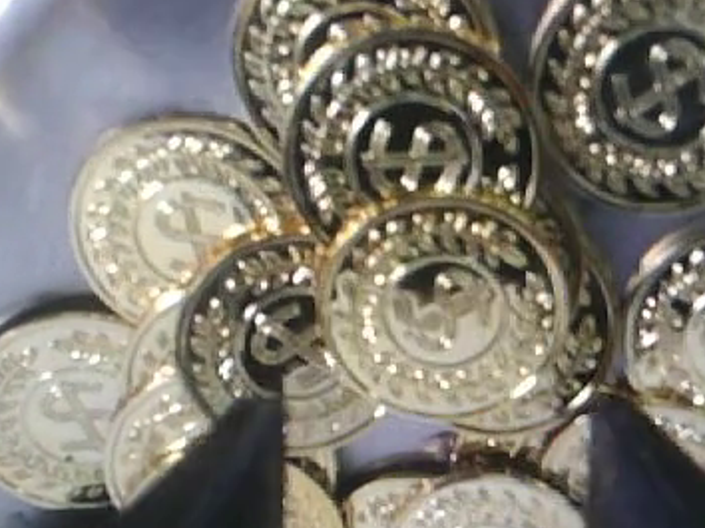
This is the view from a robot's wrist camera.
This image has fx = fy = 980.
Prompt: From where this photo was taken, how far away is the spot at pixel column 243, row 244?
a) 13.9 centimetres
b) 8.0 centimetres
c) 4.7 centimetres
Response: a

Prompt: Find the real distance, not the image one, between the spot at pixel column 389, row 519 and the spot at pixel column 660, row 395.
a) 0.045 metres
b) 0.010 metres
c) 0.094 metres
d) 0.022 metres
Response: a

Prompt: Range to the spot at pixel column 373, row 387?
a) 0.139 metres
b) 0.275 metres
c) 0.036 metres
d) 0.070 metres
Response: a

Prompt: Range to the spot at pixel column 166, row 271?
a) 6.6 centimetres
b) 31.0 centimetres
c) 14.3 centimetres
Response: c

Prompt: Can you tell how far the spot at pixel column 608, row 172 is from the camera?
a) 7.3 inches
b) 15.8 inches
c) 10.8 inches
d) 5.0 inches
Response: d

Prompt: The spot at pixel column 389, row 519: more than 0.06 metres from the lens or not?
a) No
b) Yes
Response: b

